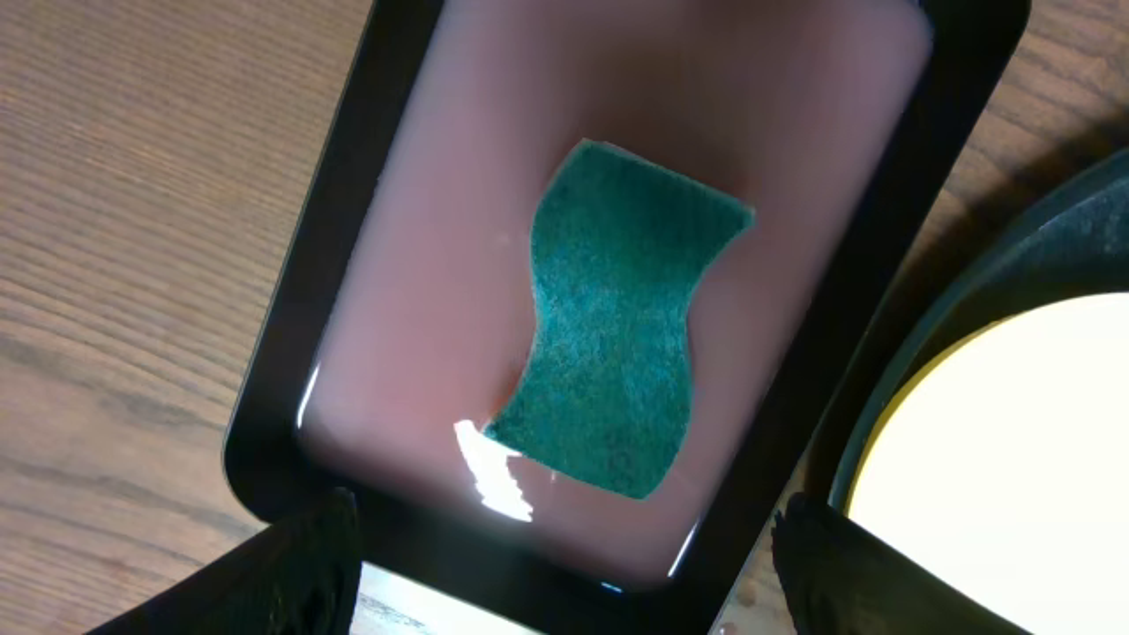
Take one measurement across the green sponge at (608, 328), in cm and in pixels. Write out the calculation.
True size ≈ 11.4 cm
Endpoints: (562, 475), (660, 166)
Size in pixels = √((660 − 562)² + (475 − 166)²) = 324 px
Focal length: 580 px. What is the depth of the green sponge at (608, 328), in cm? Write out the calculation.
Depth = focal length × true size / size in pixels = 580 × 11.4 / 324 = 20.4 cm
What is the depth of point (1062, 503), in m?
0.232
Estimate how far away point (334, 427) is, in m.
0.238
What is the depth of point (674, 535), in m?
0.242
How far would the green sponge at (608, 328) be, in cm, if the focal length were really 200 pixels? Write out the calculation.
Depth = focal length × true size / size in pixels = 200 × 11.4 / 324 = 7.0 cm
